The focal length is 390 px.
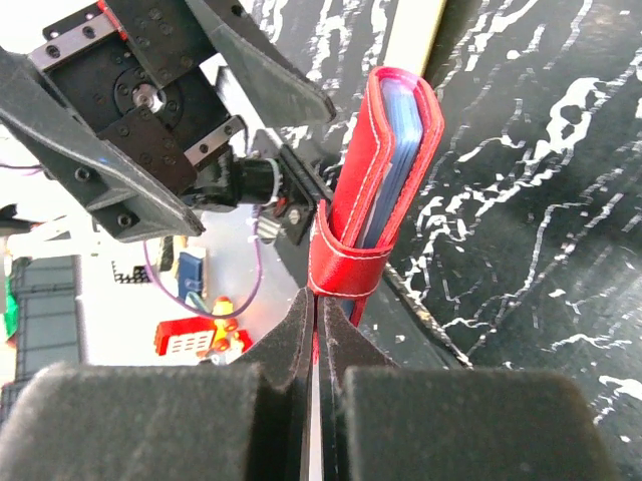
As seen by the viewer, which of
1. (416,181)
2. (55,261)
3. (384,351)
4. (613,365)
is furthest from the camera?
(55,261)

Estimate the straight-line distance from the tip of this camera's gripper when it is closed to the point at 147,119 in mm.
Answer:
142

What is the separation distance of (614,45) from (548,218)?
0.103 m

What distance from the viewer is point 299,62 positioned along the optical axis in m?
0.499

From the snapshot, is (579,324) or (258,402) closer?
(258,402)

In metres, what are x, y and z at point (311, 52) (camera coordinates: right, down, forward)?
(-0.012, -0.233, 0.474)

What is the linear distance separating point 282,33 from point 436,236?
378 millimetres

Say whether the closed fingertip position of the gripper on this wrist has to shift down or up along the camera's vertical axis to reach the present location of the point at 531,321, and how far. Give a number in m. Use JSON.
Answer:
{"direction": "down", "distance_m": 0.032}

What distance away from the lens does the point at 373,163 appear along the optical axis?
0.105m

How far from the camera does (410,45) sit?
312 millimetres

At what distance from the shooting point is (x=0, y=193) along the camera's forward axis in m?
0.398

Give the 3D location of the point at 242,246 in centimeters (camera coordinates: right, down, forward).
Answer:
(-13.5, 0.3, 67.0)

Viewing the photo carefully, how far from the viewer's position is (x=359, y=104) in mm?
403

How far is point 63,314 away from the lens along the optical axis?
2.401 metres

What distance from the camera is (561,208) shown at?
0.804 feet

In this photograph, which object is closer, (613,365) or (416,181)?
(416,181)

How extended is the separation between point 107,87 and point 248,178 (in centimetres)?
29.1

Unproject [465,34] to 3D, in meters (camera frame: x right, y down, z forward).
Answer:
(0.110, -0.161, 0.298)

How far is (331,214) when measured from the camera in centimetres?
13.1

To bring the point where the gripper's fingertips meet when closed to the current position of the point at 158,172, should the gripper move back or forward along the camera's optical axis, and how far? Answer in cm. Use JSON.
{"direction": "forward", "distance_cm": 7.0}

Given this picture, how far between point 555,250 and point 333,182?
249mm

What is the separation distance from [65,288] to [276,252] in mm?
2569

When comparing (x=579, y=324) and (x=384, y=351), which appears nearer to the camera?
(x=579, y=324)

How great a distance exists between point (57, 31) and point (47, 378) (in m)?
0.225

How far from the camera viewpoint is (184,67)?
21.9 cm

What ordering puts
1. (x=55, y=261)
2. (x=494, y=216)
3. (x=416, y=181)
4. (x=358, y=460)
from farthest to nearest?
(x=55, y=261) > (x=494, y=216) > (x=416, y=181) > (x=358, y=460)

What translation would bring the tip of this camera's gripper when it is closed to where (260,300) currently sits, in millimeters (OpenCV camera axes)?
(-94, 67, 464)
